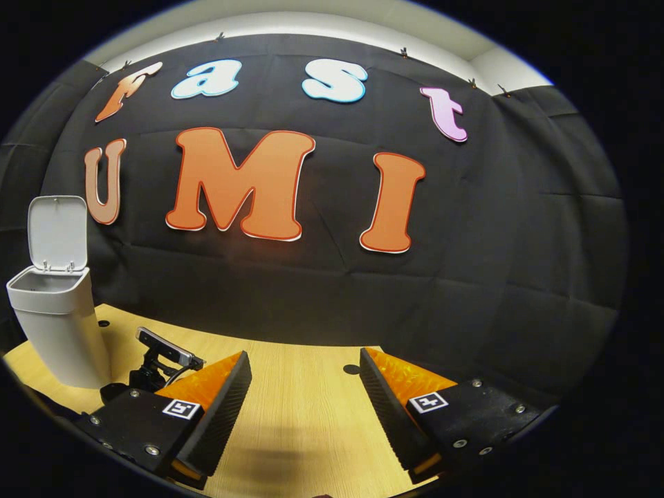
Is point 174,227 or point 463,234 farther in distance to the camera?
point 463,234

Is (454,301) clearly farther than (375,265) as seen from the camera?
Yes

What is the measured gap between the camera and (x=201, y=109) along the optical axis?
0.41m

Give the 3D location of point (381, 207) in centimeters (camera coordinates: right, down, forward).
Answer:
(12.9, -12.1, 55.0)

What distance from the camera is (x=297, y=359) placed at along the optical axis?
0.55 m

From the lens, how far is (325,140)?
0.49m

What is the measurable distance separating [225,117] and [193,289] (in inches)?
21.40

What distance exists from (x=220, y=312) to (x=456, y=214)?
78.2 centimetres

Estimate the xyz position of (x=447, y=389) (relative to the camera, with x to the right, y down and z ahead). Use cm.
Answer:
(5.7, 7.0, 7.1)

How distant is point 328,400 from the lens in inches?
15.82

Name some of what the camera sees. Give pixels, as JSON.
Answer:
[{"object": "white garbage bin", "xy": [60, 325]}]

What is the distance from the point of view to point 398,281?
2.008 ft

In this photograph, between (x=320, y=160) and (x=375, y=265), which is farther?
(x=375, y=265)

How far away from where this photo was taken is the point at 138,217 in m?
0.43

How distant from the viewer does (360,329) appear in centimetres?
64.3

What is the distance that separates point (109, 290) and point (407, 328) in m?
1.03

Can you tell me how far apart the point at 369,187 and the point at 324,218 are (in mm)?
149

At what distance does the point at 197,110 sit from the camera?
0.41 m
